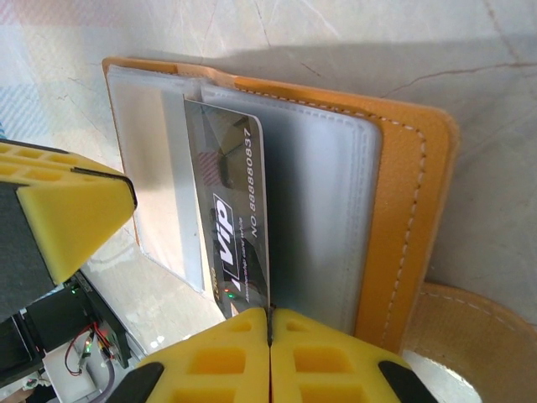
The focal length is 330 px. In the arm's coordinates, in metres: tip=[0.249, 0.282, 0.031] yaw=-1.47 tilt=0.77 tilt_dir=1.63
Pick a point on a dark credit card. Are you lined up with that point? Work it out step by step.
Dark credit card: at (231, 211)
Spot straight below the gripper: (318, 288)
Error right in the picture ≈ -0.013 m
Error up in the picture ≈ 0.032 m
Picture right, in the arm's axes = (cos(yaw), sin(yaw)) = (cos(-1.47), sin(-1.47)) = (0.101, -0.995)
Picture up, in the arm's axes = (-sin(yaw), cos(yaw)) = (0.995, 0.101)
Move = error right × picture right + error up × picture up = -0.013 × (0.101, -0.995) + 0.032 × (0.995, 0.101) = (0.031, 0.016) m
Goal = tip + move = (0.249, 0.282) + (0.031, 0.016) = (0.280, 0.298) m
Distance to move = √(0.031² + 0.016²) = 0.035 m
Lined up (within 0.02 m)? 0.035 ≥ 0.02, so no
